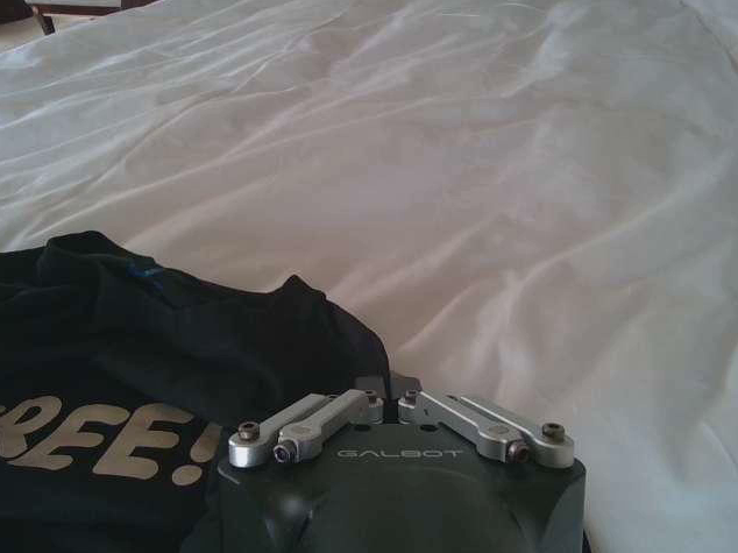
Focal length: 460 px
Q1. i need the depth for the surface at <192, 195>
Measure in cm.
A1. 39.5

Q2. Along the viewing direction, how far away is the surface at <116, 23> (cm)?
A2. 87.0

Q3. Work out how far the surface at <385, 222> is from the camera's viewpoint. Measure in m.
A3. 0.370

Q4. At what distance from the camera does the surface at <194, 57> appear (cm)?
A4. 71.9

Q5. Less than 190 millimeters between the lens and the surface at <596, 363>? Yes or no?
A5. no

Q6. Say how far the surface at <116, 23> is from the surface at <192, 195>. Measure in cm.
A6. 71.6

